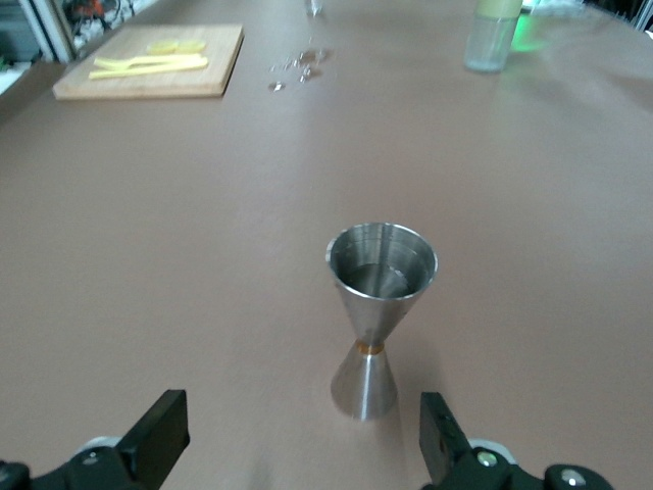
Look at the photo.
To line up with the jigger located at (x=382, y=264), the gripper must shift right.
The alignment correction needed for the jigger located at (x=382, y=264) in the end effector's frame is 0.036 metres to the right and 0.052 metres up.
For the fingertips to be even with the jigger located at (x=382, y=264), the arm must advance 0.035 metres.
